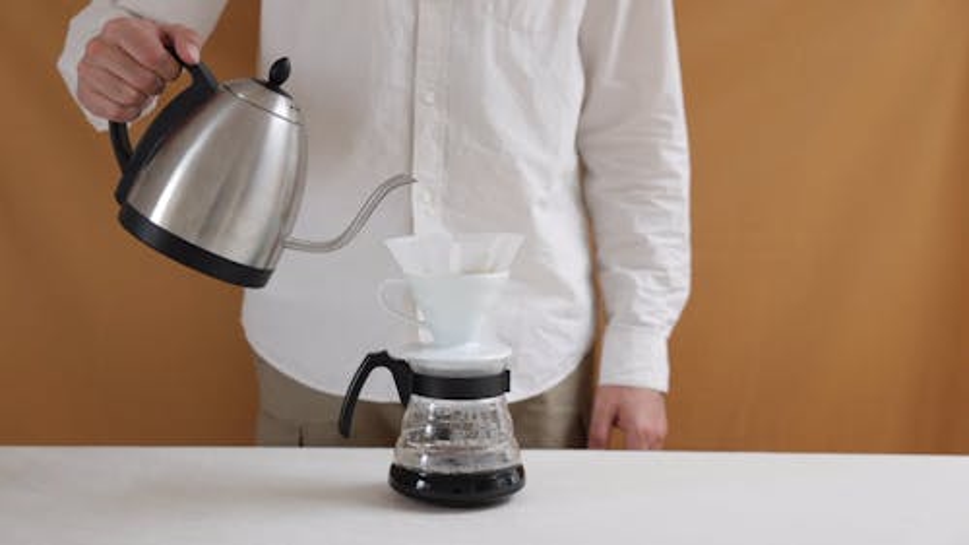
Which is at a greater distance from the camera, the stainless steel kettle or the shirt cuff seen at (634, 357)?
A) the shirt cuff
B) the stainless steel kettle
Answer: A) the shirt cuff
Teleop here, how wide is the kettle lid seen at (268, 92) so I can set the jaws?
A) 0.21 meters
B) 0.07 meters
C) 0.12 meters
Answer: B) 0.07 meters
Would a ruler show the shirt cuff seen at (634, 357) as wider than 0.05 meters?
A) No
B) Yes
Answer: B) Yes
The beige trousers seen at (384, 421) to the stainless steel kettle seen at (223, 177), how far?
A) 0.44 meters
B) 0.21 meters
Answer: A) 0.44 meters
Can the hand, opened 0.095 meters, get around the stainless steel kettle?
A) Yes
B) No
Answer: B) No
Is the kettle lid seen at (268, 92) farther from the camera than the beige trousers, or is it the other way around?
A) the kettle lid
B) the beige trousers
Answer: B) the beige trousers
